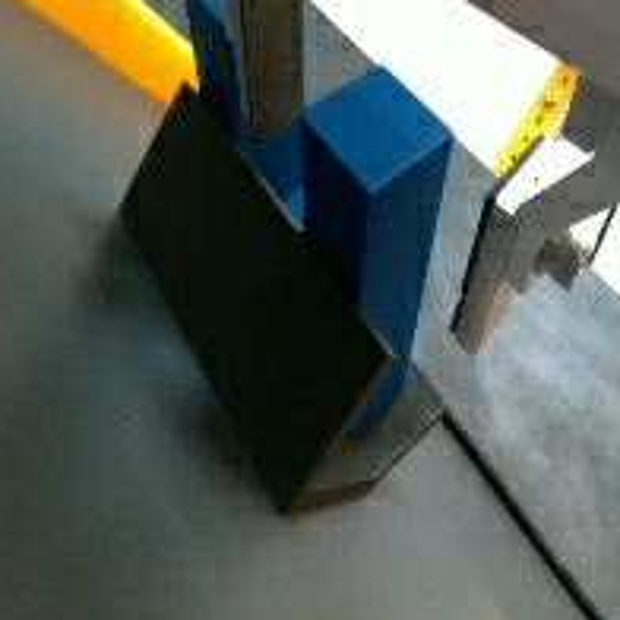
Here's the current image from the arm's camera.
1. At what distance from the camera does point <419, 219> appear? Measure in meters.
Its depth is about 0.141 meters.
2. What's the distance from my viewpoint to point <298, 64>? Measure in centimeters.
About 15.6 centimeters.
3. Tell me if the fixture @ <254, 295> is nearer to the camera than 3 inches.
No.
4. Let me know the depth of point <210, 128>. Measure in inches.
It's about 7.1 inches away.
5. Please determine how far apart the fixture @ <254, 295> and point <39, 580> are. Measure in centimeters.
Straight line: 8.9 centimeters.
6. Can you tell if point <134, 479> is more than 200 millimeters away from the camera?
No.
